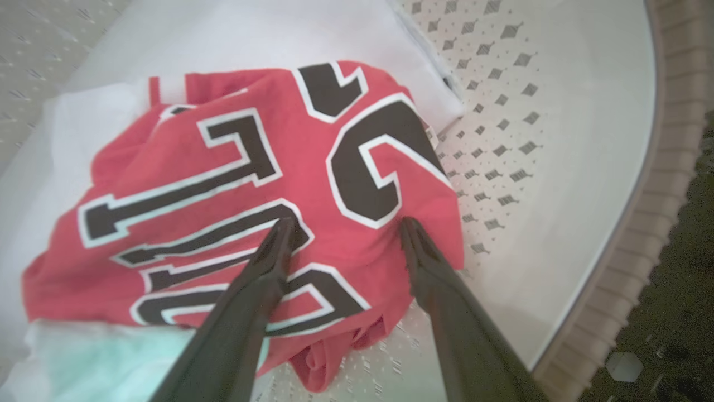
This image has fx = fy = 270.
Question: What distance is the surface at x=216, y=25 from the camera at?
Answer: about 14.6 centimeters

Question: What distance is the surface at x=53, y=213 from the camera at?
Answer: about 13.0 centimeters

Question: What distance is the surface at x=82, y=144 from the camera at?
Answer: about 12.7 centimeters

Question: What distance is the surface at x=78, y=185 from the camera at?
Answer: about 12.7 centimeters

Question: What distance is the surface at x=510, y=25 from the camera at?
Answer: about 11.2 centimeters

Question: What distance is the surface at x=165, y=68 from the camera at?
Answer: about 14.1 centimeters

